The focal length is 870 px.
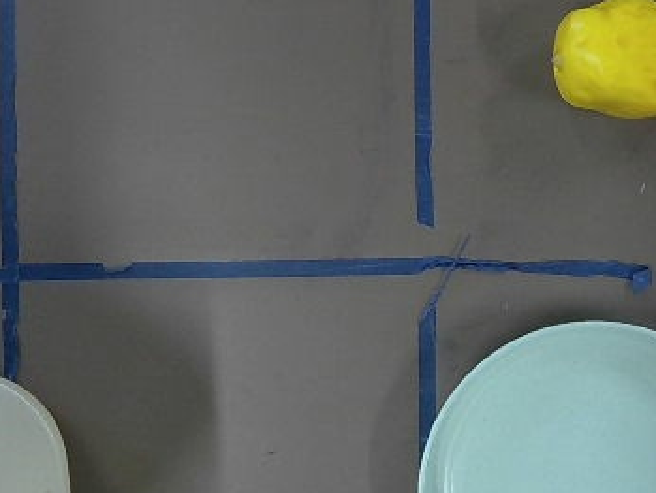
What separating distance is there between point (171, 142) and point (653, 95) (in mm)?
273

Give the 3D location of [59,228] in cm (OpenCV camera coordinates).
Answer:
(-15.8, -1.1, 51.7)

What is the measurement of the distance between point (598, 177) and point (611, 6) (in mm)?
100

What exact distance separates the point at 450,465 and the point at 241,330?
0.478 feet

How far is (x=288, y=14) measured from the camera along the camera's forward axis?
0.505 m

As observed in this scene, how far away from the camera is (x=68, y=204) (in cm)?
51.6

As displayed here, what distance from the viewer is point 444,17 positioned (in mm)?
503

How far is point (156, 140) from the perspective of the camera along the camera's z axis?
0.512 metres

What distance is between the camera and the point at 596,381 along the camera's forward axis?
50.9cm

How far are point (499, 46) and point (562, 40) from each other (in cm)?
4.4

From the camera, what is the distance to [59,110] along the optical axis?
1.681 ft

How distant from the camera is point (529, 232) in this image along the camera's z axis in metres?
0.511

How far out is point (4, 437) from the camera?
43.8cm

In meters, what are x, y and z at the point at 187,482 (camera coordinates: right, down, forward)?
(-0.083, 0.140, 0.526)

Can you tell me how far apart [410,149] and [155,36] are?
0.538 ft

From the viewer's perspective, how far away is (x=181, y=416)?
0.524 metres

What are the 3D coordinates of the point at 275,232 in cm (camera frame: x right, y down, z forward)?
(-3.1, -0.8, 51.5)

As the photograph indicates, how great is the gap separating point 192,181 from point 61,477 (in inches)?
7.09
